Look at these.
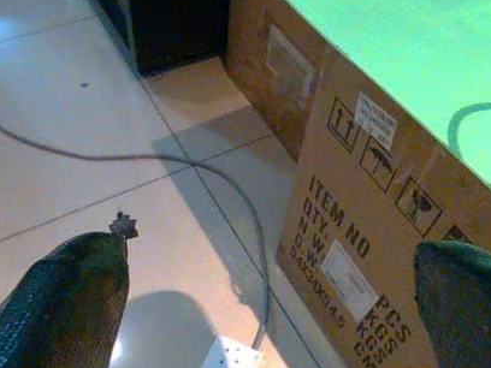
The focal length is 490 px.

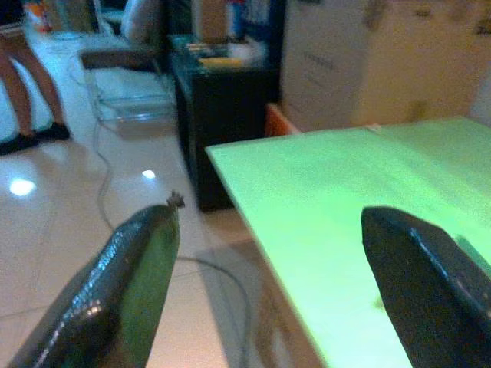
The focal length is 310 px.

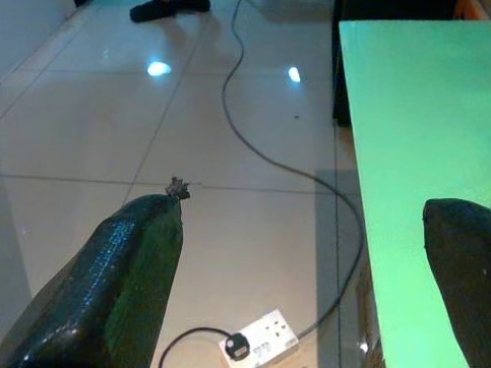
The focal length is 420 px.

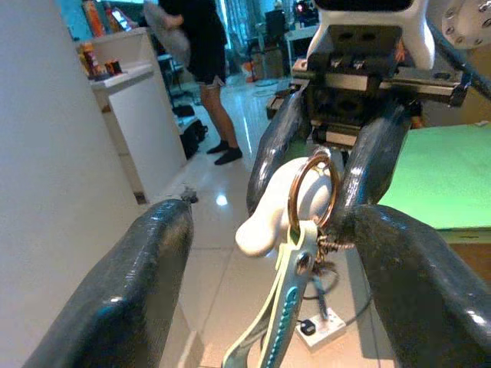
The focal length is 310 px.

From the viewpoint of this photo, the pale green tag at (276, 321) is 0.095 m away.
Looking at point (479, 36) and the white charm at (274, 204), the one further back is point (479, 36).
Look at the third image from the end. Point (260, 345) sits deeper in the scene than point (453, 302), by 0.687 m.
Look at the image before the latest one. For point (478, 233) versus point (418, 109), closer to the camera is point (478, 233).
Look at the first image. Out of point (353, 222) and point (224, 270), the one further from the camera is point (224, 270).
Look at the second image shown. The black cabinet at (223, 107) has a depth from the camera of 0.925 m.
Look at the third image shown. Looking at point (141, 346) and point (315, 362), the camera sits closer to point (141, 346).
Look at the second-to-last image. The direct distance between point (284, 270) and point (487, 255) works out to 0.829 m.
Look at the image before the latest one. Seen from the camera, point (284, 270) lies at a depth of 0.882 m.
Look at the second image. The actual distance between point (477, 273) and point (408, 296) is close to 0.018 m.
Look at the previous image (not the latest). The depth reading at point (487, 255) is 0.071 m.
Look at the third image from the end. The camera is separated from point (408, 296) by 0.075 m.
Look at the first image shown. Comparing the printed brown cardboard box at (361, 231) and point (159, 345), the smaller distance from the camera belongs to the printed brown cardboard box at (361, 231).
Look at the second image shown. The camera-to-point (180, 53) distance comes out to 1.011 m.
